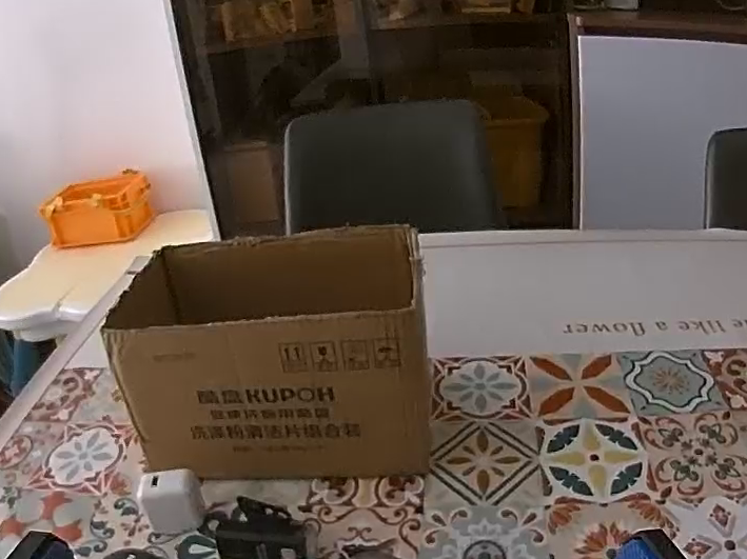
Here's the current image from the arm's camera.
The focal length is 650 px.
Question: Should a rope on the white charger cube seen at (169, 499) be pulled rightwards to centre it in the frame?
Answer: yes

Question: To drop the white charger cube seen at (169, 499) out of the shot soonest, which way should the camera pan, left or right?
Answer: right

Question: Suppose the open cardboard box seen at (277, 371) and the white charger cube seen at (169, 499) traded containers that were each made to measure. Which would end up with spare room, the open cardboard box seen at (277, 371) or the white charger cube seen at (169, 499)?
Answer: the white charger cube

